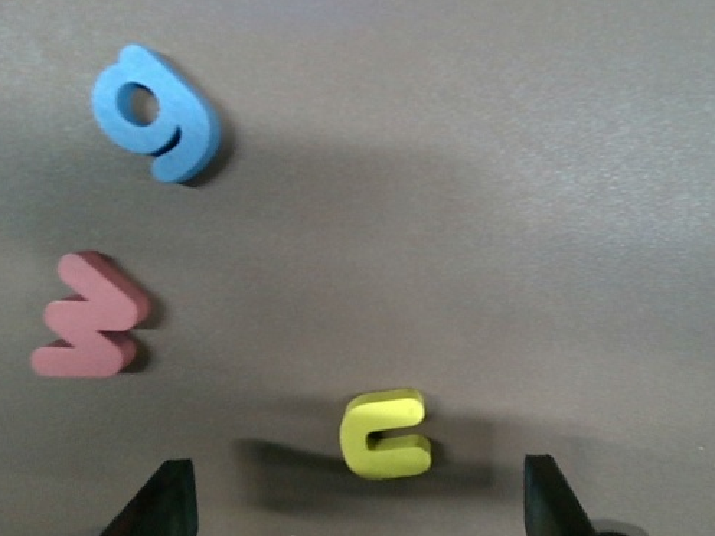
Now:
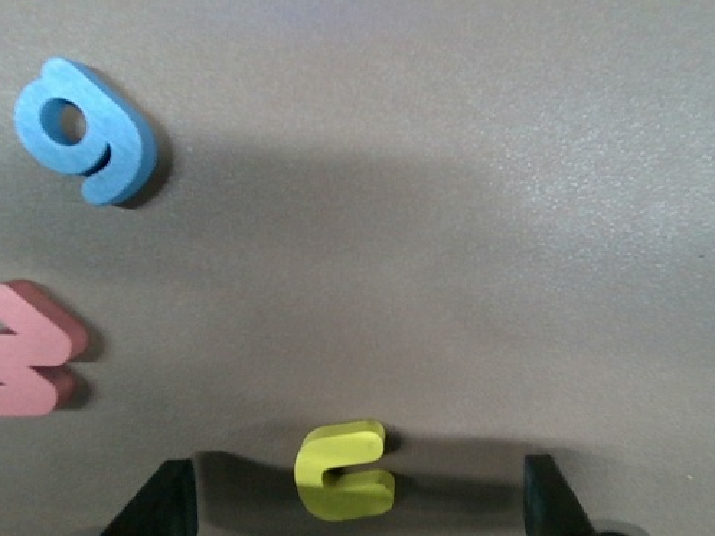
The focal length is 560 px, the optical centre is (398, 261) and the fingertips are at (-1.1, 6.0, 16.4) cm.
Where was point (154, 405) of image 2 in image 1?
[209, 370]
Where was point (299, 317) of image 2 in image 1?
[344, 293]
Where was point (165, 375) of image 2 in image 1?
[219, 343]
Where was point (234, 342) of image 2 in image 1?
[284, 314]
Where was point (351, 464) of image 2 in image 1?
[393, 428]
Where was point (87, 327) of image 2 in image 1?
[150, 296]
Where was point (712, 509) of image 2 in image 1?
[714, 495]
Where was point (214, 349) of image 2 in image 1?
[265, 320]
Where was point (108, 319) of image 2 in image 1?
[170, 289]
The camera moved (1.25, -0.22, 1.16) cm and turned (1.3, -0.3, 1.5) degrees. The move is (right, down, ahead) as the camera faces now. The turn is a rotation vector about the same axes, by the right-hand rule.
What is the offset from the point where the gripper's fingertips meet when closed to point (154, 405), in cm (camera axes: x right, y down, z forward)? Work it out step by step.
Same point in image 1: (209, 370)
Lens distortion: small
Corrected for the turn = (209, 370) rotated by (-1.3, 0.3, -1.5) degrees = (214, 388)
Parallax in x = 214 − 154 = 60 px
Pixels from centre = 214 − 398 = -184 px
Depth = (focal length × move right − pixels from centre × move ahead) ÷ parallax = (560 × 1.25 − (-184) × 1.16) ÷ 60 = (700 − (-213.44)) ÷ 60 = 913.44 ÷ 60 = 15.2 cm
Right of the camera = (x − centre x) × depth ÷ focal length = (154 − 398) × 15.2 ÷ 560 = -6.6 cm
Down from the camera = (y − centre y) × depth ÷ focal length = (405 − 261) × 15.2 ÷ 560 = 3.9 cm
Offset = (right, down, depth) − fingertips = (-6.6, 3.9, 15.2) − (-1.1, 6.0, 16.4) = (-5.5, -2.1, -1.2) cm
Is that point where the fingertips would close? no
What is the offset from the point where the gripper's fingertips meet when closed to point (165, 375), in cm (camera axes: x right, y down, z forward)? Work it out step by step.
Same point in image 1: (219, 343)
Lens distortion: small
Corrected for the turn = (219, 343) rotated by (-1.3, 0.3, -1.5) degrees = (224, 361)
Parallax in x = 224 − 165 = 59 px
Pixels from centre = 224 − 398 = -174 px
Depth = (focal length × move right − pixels from centre × move ahead) ÷ parallax = (560 × 1.25 − (-174) × 1.16) ÷ 59 = (700 − (-201.84)) ÷ 59 = 901.84 ÷ 59 = 15.3 cm
Right of the camera = (x − centre x) × depth ÷ focal length = (165 − 398) × 15.3 ÷ 560 = -6.4 cm
Down from the camera = (y − centre y) × depth ÷ focal length = (375 − 261) × 15.3 ÷ 560 = 3.1 cm
Offset = (right, down, depth) − fingertips = (-6.4, 3.1, 15.3) − (-1.1, 6.0, 16.4) = (-5.3, -2.9, -1.1) cm
Is that point where the fingertips would close? no
